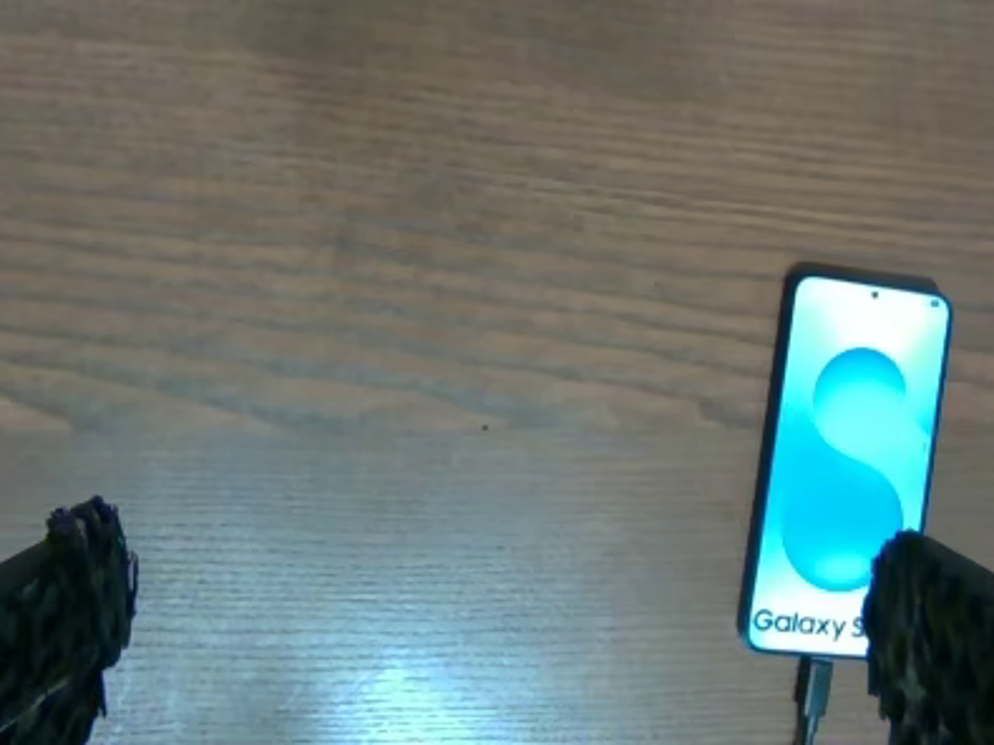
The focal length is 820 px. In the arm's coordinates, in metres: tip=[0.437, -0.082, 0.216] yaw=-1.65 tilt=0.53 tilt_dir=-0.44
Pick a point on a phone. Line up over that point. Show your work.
Phone: pixel (864, 320)
Going straight down, the gripper lands at: (378, 399)
Error right in the picture ≈ 0.200 m
Error up in the picture ≈ 0.032 m
Picture right, in the arm's axes = (cos(yaw), sin(yaw)) = (cos(-1.65), sin(-1.65)) = (-0.079, -0.997)
Picture up, in the arm's axes = (-sin(yaw), cos(yaw)) = (0.997, -0.079)
Move = error right × picture right + error up × picture up = 0.200 × (-0.079, -0.997) + 0.032 × (0.997, -0.079) = (0.016, -0.202) m
Target = tip + move = (0.437, -0.082) + (0.016, -0.202) = (0.453, -0.284) m
Length of the move = √(0.016² + (-0.202)²) = 0.203 m
Lined up already (within 0.02 m)? 0.203 ≥ 0.02, so no
